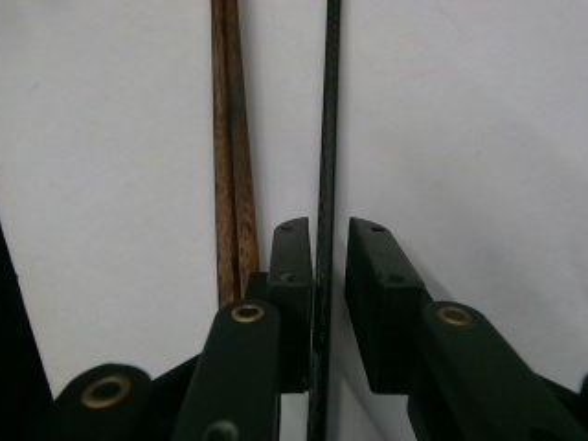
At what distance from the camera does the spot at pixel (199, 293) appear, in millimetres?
123
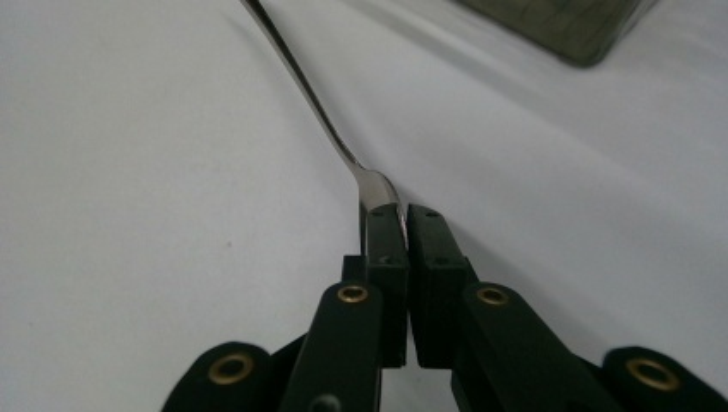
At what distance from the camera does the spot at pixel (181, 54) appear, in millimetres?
186
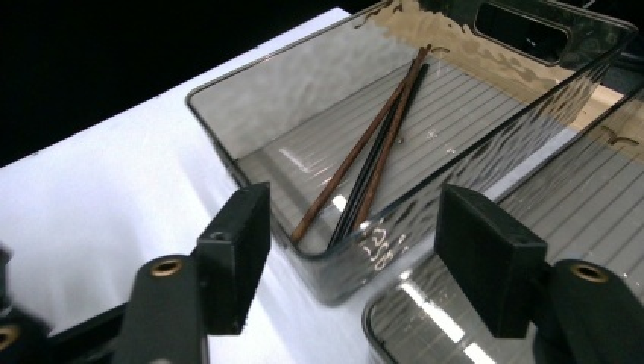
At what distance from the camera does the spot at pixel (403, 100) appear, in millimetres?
288
